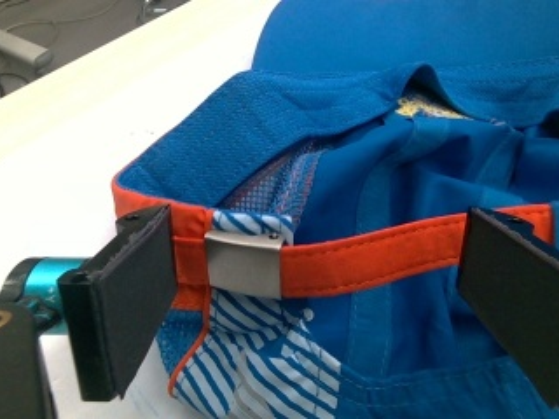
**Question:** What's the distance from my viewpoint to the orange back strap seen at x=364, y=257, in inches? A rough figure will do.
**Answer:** 4 in

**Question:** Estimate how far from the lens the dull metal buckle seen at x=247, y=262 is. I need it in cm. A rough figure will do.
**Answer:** 9 cm

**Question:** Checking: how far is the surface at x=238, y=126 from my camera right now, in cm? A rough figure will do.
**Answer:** 13 cm

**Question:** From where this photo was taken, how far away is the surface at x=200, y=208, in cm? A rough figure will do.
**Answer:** 9 cm

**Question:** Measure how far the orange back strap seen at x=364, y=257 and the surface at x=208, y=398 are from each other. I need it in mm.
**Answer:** 55 mm

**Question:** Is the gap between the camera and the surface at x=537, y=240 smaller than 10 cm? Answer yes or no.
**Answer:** yes

